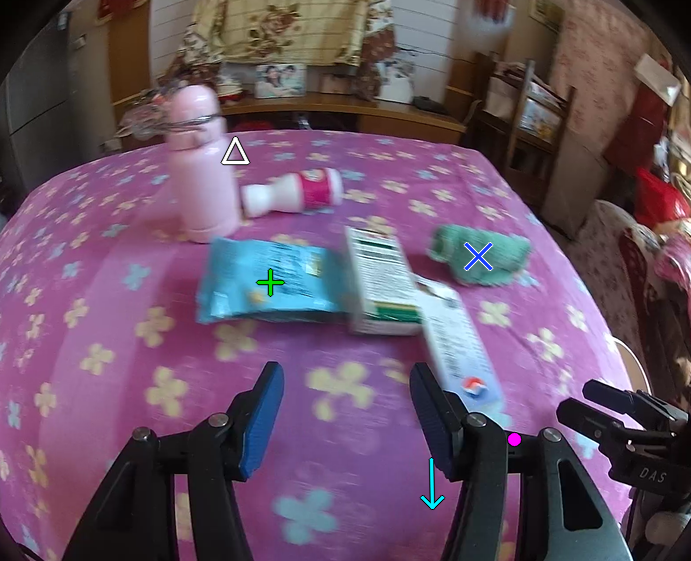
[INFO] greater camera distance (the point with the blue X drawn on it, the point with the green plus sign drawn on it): the point with the blue X drawn on it
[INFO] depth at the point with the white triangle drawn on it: 47.3 centimeters
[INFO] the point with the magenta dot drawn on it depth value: 6.4 centimeters
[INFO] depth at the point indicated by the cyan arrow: 12.3 centimeters
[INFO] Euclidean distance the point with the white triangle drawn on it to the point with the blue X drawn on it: 48.4 centimeters
